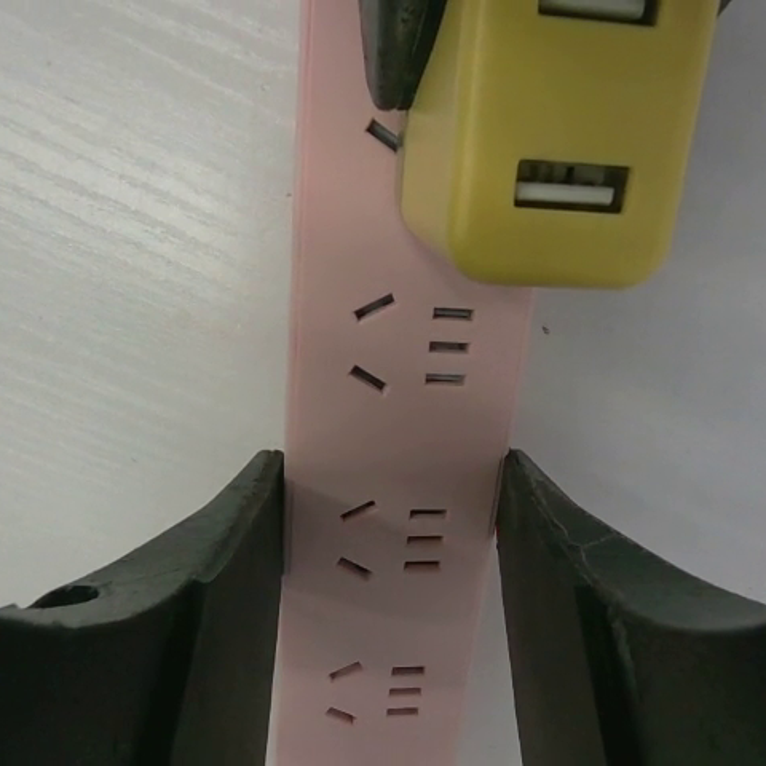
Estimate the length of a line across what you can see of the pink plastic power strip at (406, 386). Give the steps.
Physical size ~ 4.2 cm
Endpoints: (291, 382), (516, 390)
Apparent size = sqrt((516 - 291)**2 + (390 - 382)**2) = 225 px
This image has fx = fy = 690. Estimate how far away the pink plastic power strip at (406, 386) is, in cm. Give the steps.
Distance = focal length * physical size / apparent size = 690 * 4.2 / 225 = 12.9 cm
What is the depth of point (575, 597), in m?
0.077
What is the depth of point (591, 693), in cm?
7.1
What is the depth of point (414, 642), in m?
0.152
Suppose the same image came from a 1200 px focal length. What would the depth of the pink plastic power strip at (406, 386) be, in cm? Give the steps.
Distance = focal length * physical size / apparent size = 1200 * 4.2 / 225 = 22.4 cm
